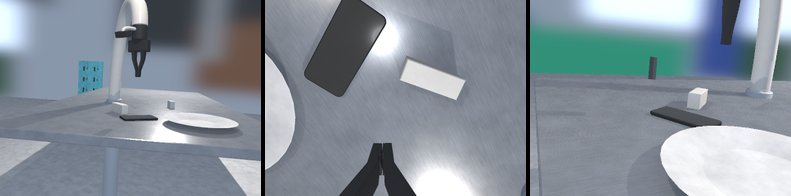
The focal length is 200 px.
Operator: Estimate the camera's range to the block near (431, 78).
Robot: Around 27.4 cm.
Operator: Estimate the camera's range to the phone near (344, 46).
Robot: Around 29.2 cm.
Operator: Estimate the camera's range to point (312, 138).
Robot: Around 34.8 cm.
